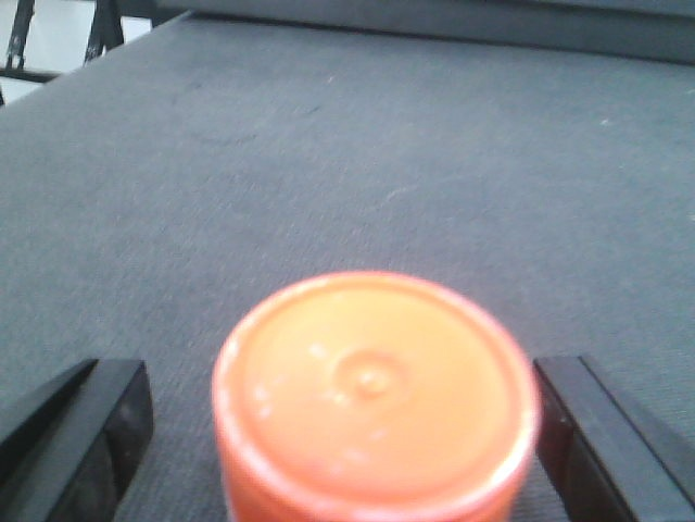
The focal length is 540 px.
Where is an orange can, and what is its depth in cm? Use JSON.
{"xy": [375, 399], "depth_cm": 8.1}
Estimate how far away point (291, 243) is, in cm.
22.3
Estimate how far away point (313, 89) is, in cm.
36.4
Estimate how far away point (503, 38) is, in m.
0.489
